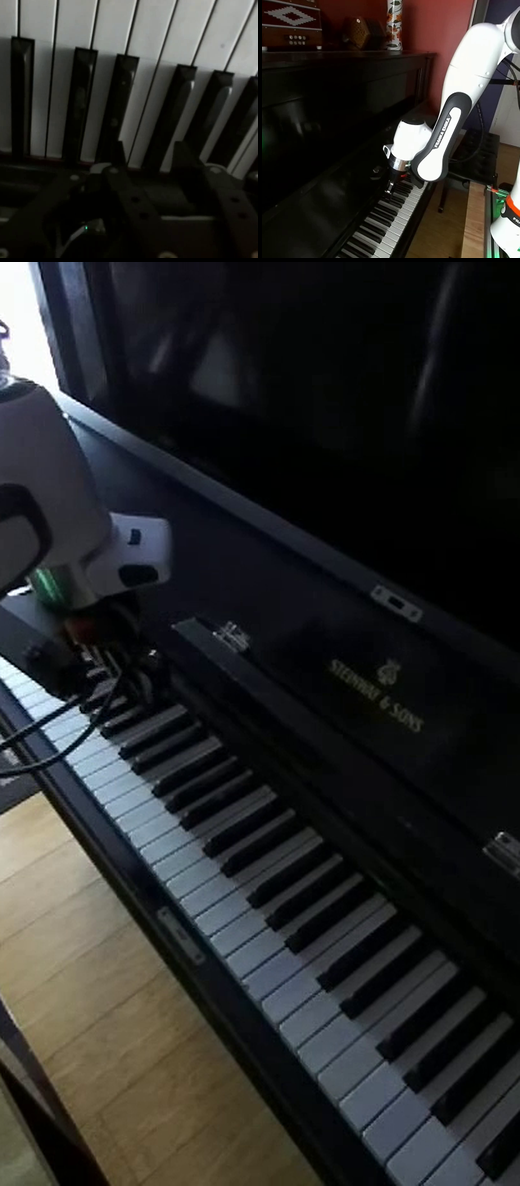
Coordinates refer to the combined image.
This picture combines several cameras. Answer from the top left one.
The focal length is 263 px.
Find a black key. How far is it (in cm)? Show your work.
Position in the image: (117, 104)
Endpoints: (105, 107), (125, 112)
Apparent size = √((125 - 105)² + (112 - 107)²) = 21 px
Real size ≈ 1.5 cm
Depth = focal length × real size / apparent size = 263 × 1.5 / 21 = 18.8 cm
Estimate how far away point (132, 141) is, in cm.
20.7
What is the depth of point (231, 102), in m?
0.187
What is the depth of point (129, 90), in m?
0.179
